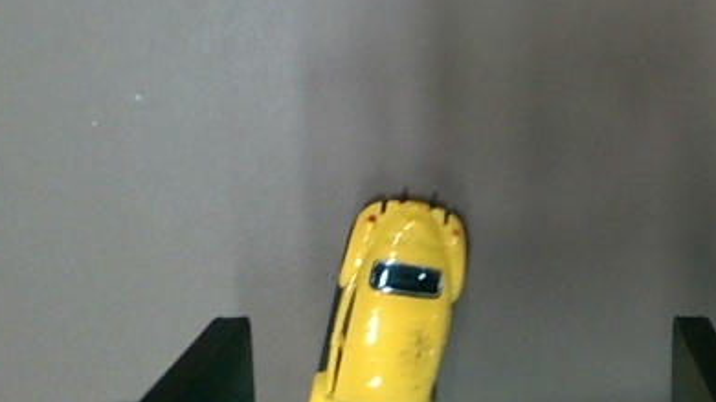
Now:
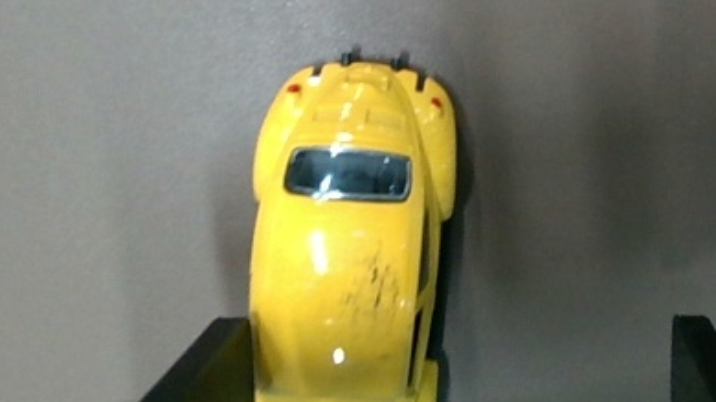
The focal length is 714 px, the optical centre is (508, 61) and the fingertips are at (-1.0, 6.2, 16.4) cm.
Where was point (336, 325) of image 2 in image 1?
[392, 368]
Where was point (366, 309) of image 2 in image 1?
[411, 359]
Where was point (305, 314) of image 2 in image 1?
[373, 361]
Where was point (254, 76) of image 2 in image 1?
[340, 199]
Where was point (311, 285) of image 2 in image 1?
[378, 343]
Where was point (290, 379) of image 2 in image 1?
[354, 397]
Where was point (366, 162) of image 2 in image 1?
[416, 271]
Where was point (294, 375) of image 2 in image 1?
[357, 395]
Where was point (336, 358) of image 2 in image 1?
[386, 387]
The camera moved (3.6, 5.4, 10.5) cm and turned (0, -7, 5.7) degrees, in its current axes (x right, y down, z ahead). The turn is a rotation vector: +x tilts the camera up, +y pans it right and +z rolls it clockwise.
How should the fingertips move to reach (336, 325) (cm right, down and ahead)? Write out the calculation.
Match in image 1: (392, 368)
Lens distortion: small
Without the rotation = (392, 368) rotated by (0, 7, -5.7) degrees = (511, 371)
Disparity in x = 511 − 336 = 175 px
Pixels from centre = 511 − 508 = 3 px
Depth = (focal length × move right − pixels from centre × move ahead) / disparity = (714 × 3.6 − 3 × 10.5) / 175 = (2570.4 − 31.5) / 175 = 2538.9 / 175 = 14.5 cm
Right of the camera = (x − centre x) × depth / focal length = (336 − 508) × 14.5 / 714 = -3.5 cm
Down from the camera = (y − centre y) × depth / focal length = (325 − 61) × 14.5 / 714 = 5.4 cm
From the fingertips = (right, down, depth) − fingertips = (-3.5, 5.4, 14.5) − (-1.0, 6.2, 16.4) = (-2.5, -0.8, -1.9) cm
Between the fingers? maybe
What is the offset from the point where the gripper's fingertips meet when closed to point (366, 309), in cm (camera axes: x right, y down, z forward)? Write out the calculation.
Match in image 1: (411, 359)
Lens distortion: small
Without the rotation = (411, 359) rotated by (0, 7, -5.7) degrees = (528, 361)
Disparity in x = 528 − 366 = 162 px
Pixels from centre = 528 − 508 = 20 px
Depth = (focal length × move right − pixels from centre × move ahead) / disparity = (714 × 3.6 − 20 × 10.5) / 162 = (2570.4 − 210) / 162 = 2360.4 / 162 = 14.6 cm
Right of the camera = (x − centre x) × depth / focal length = (366 − 508) × 14.6 / 714 = -2.9 cm
Down from the camera = (y − centre y) × depth / focal length = (309 − 61) × 14.6 / 714 = 5.1 cm
From the fingertips = (right, down, depth) − fingertips = (-2.9, 5.1, 14.6) − (-1.0, 6.2, 16.4) = (-1.9, -1.1, -1.8) cm
Between the fingers? maybe
